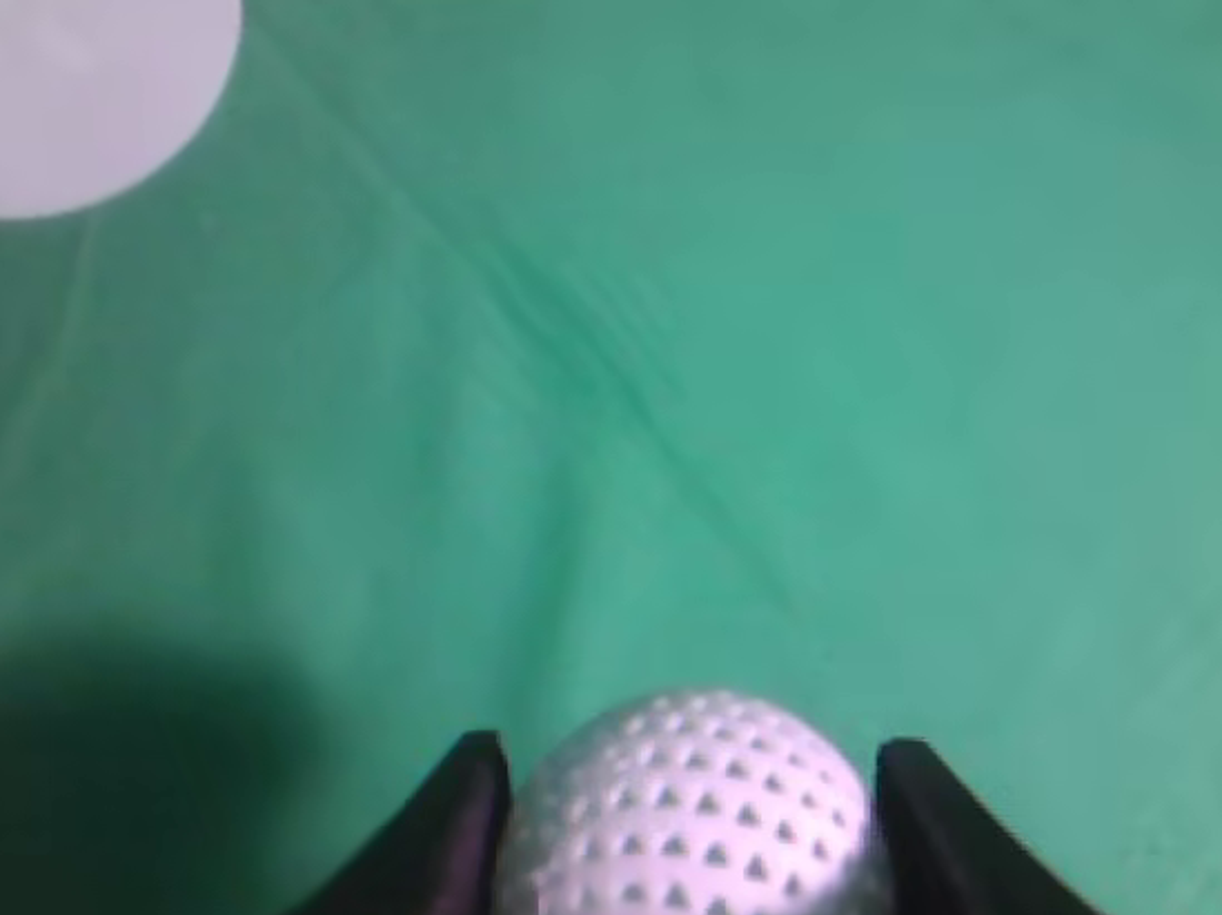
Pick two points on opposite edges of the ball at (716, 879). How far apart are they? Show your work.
Physical size ≈ 3.5 cm
Opposite edges: (499, 879), (887, 879)
Size in pixels = 887 − 499 = 388 px
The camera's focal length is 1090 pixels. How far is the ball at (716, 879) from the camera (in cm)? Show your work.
Distance from the camera = focal length × physical size ÷ size in pixels = 1090 × 3.5 ÷ 388 = 9.8 cm
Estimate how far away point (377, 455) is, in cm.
28.9
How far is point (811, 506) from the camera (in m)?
0.275
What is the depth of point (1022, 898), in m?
0.084
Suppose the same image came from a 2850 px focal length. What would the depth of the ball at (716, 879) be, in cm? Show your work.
Distance from the camera = focal length × physical size ÷ size in pixels = 2850 × 3.5 ÷ 388 = 25.7 cm
